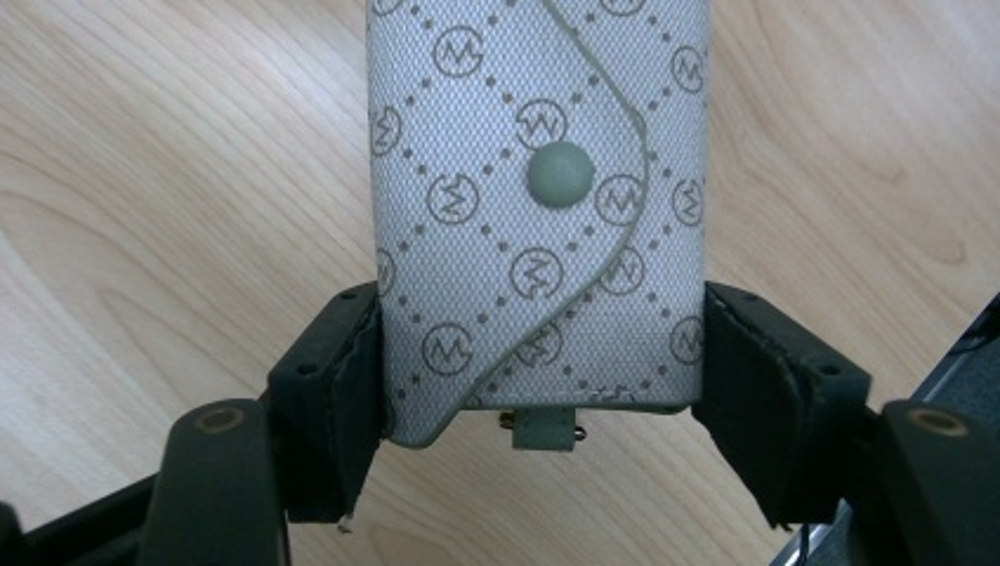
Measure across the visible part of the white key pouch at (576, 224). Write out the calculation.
Physical size ≈ 5.2 cm
Endpoints: (378, 224), (701, 224)
Size in the image = 701 - 378 = 323 px
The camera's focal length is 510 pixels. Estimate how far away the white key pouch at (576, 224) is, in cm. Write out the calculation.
Distance = focal length * physical size / size in the image = 510 * 5.2 / 323 = 8.2 cm
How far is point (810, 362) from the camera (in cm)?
6.7
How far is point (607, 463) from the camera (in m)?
0.18
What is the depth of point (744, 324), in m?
0.08
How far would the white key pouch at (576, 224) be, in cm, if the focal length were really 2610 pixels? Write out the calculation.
Distance = focal length * physical size / size in the image = 2610 * 5.2 / 323 = 42.0 cm
